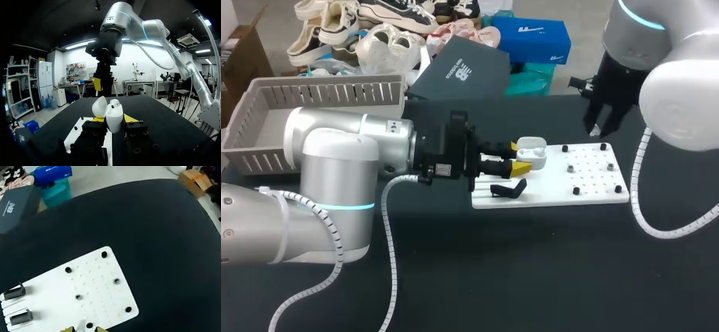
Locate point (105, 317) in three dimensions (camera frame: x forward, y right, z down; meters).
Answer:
(0.230, -0.007, 0.130)

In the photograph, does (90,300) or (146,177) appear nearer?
(90,300)

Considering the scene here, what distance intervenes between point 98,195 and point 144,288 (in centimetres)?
27.3

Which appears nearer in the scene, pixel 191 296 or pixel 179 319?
pixel 179 319

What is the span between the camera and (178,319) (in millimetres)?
239

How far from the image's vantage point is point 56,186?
1.041 m

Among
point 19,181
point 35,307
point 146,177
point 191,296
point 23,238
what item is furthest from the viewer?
point 146,177

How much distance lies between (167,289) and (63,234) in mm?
271

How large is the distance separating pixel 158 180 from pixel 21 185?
826 millimetres

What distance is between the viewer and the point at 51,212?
0.340m

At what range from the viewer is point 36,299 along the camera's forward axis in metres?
0.236

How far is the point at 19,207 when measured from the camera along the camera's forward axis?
531mm

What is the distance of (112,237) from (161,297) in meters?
0.171

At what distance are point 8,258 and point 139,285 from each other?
34.0 cm

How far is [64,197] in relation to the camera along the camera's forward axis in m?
1.090

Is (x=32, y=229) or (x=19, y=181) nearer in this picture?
(x=32, y=229)

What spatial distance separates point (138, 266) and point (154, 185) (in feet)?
0.961

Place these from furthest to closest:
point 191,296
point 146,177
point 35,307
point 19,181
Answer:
point 146,177
point 19,181
point 191,296
point 35,307

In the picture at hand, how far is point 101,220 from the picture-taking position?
327 millimetres

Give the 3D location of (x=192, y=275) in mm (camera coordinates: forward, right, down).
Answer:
(281, 205, 52)

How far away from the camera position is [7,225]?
487 millimetres

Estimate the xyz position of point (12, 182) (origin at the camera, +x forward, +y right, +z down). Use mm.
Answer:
(775, -735, -604)

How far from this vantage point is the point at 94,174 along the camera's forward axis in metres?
1.607
